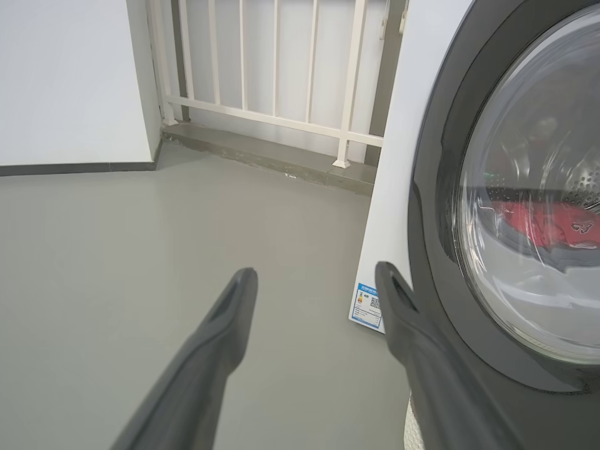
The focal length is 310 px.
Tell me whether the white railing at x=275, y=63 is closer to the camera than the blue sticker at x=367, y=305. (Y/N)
N
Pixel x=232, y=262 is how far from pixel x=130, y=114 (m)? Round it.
approx. 0.87 metres
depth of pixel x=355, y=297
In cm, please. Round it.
approx. 65 centimetres
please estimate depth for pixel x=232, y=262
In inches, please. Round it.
approx. 34 inches
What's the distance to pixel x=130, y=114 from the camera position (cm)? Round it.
approx. 129 centimetres
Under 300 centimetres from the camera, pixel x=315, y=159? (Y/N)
Y
